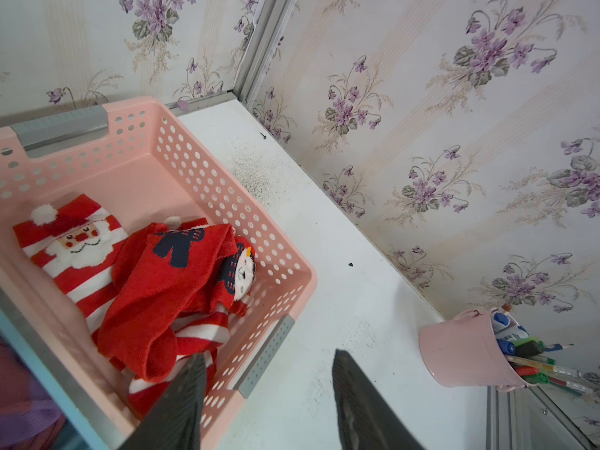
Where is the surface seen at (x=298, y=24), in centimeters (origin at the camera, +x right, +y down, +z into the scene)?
(-0.5, -34.6, 46.3)

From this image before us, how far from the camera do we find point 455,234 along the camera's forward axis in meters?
0.521

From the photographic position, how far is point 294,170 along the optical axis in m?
0.501

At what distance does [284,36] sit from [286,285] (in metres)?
0.443

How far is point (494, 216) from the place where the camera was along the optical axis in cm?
47.6

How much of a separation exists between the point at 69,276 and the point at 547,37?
1.989 feet

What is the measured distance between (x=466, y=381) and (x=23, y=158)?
2.023 ft

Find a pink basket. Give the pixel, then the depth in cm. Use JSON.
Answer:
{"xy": [213, 183], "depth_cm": 31.5}

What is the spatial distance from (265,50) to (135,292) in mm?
483

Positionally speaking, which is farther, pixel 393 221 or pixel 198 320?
pixel 393 221

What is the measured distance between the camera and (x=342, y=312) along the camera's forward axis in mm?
402

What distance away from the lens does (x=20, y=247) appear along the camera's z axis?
0.213m

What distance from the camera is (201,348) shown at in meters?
0.238

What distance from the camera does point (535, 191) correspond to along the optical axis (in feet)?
1.423

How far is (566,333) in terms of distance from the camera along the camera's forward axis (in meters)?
0.514

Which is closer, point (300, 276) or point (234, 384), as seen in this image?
point (234, 384)

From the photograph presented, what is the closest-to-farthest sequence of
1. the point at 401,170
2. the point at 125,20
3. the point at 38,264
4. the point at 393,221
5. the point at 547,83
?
the point at 38,264
the point at 125,20
the point at 547,83
the point at 401,170
the point at 393,221

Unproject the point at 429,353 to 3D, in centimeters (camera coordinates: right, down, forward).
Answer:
(20.8, 19.7, 44.2)
